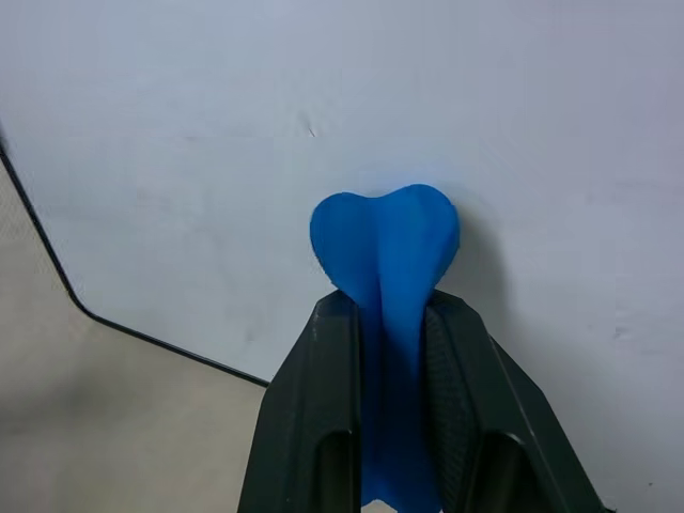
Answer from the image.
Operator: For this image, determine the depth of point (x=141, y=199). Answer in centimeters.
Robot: About 12.9 cm from the camera.
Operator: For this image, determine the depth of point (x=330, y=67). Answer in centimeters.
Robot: About 8.8 cm from the camera.
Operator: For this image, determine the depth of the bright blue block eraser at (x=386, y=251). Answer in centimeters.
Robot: About 8.9 cm from the camera.
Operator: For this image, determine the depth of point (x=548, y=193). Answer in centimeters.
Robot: About 8.4 cm from the camera.
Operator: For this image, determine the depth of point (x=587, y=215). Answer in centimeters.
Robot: About 8.4 cm from the camera.
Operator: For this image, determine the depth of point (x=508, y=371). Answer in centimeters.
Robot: About 6.8 cm from the camera.
